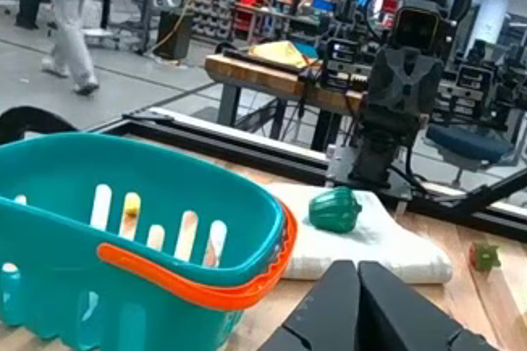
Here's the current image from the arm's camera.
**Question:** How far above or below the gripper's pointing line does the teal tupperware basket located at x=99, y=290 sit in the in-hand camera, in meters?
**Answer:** Go 0.098 metres down.

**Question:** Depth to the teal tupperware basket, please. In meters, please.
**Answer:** Maybe 0.302 metres.

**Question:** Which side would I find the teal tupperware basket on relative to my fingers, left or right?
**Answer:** Should be left.

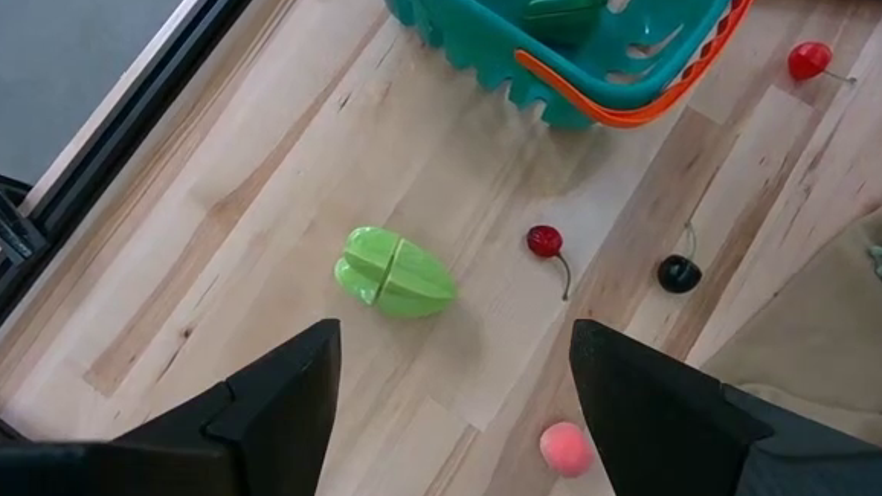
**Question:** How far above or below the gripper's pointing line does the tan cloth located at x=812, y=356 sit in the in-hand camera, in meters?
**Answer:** Go 0.120 metres down.

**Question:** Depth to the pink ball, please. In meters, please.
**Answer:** Maybe 0.306 metres.

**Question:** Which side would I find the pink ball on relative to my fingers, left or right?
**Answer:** Should be right.

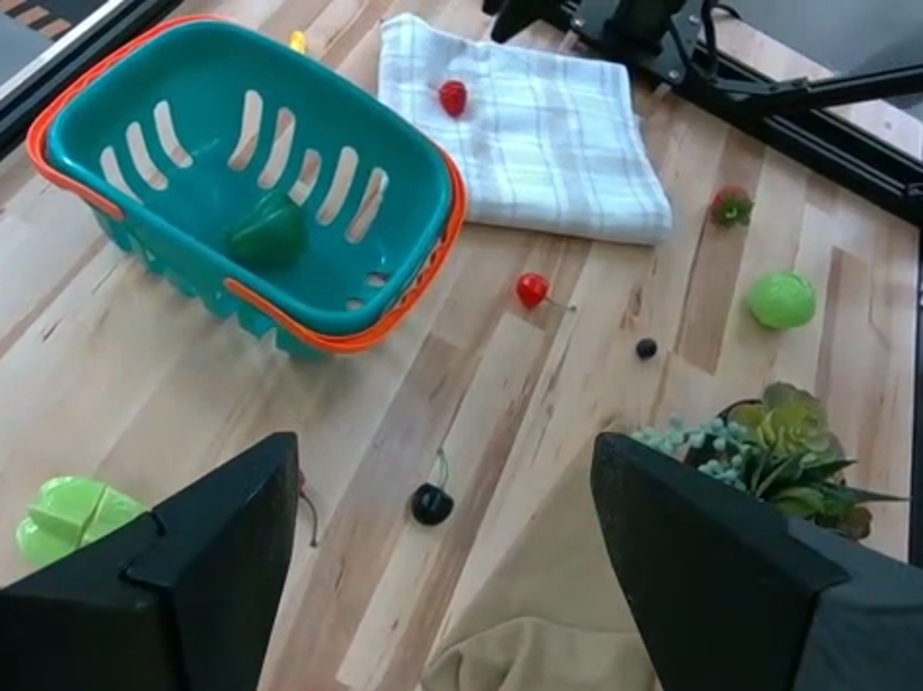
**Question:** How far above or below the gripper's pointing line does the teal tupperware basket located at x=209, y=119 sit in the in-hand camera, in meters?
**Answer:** Go 0.061 metres up.

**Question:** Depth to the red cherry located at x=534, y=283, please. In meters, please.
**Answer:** Maybe 0.487 metres.

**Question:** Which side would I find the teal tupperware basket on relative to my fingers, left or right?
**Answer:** Should be left.

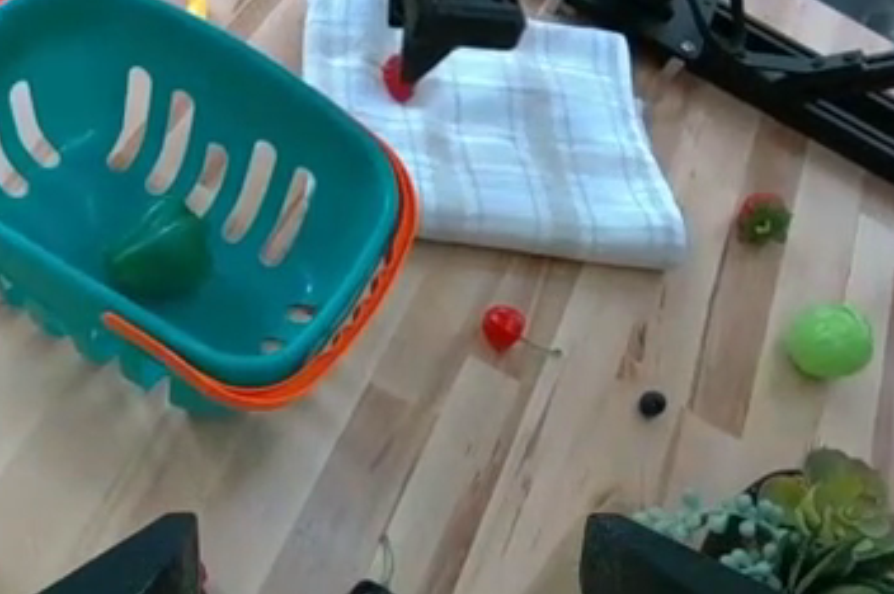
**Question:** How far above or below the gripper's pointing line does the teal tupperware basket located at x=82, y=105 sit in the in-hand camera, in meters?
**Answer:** Go 0.061 metres up.

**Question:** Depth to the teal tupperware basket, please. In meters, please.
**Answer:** Maybe 0.443 metres.

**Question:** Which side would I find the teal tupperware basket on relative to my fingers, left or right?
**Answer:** Should be left.

